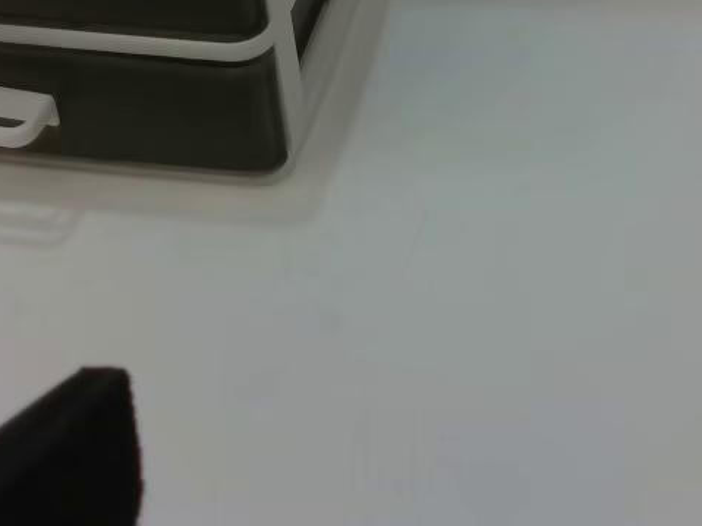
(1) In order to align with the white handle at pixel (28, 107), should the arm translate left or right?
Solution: left
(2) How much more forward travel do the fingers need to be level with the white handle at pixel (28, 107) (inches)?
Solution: 14.1 inches
